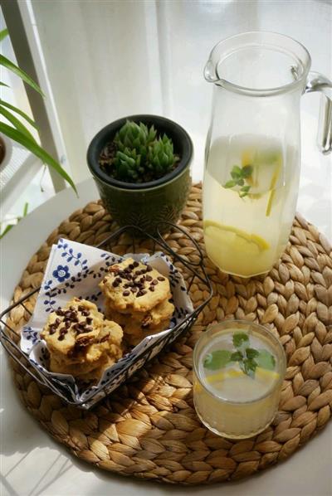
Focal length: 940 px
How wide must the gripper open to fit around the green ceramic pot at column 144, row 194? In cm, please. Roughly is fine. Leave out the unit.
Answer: 12
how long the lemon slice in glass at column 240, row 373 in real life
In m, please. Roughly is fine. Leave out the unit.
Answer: 0.06
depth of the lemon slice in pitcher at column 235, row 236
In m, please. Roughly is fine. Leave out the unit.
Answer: 0.93
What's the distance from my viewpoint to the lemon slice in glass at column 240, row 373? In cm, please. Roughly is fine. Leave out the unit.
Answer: 84
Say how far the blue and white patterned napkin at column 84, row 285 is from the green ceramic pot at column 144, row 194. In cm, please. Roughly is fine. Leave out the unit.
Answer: 11
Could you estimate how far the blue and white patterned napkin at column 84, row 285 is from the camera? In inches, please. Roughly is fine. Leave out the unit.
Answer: 37
